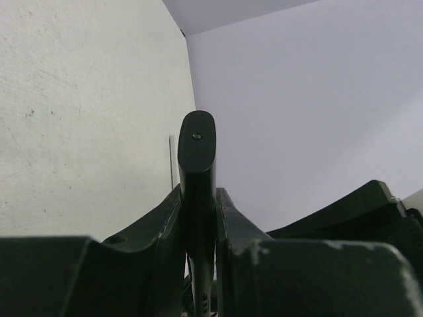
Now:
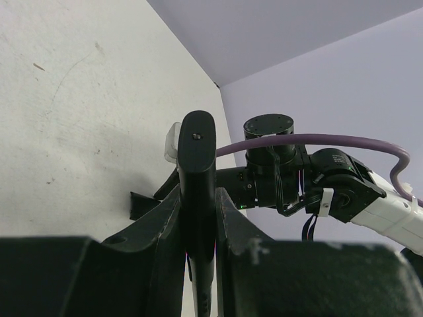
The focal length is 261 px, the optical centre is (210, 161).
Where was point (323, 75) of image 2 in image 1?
[298, 38]
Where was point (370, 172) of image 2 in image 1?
moved
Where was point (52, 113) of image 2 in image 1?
out of view
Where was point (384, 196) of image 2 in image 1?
moved
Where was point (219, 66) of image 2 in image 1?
[188, 11]
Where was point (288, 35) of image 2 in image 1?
out of view
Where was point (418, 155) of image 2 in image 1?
[374, 133]
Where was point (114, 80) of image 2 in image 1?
[54, 11]
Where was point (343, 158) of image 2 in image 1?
moved
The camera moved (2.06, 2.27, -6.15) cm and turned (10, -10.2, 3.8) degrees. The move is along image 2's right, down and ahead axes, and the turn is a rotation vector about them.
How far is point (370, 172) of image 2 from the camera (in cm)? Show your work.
Same point in image 1: it moved, so can't triangulate
Depth: about 32.3 cm
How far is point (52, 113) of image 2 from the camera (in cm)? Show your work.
Same point in image 1: out of view, so can't triangulate
Depth: about 28.4 cm
